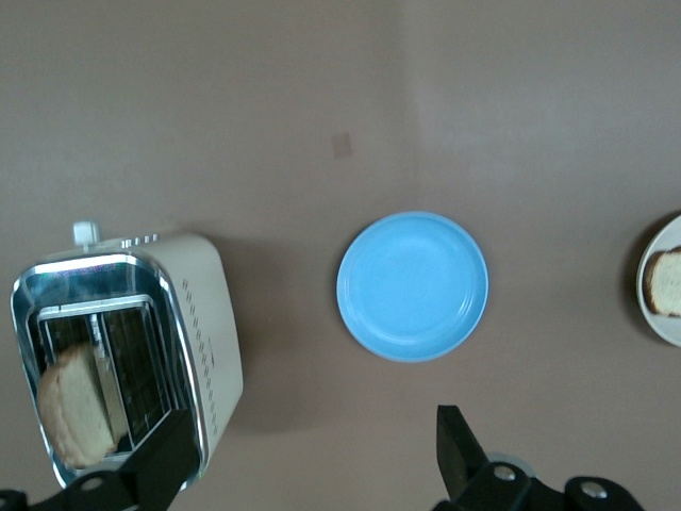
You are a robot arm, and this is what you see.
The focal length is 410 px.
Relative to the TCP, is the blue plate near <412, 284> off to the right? yes
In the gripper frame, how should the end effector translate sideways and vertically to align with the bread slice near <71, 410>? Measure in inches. 8.7 inches left; 3.2 inches down
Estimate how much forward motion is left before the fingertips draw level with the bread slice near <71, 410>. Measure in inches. 7.0 inches
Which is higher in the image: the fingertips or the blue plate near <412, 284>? the blue plate near <412, 284>
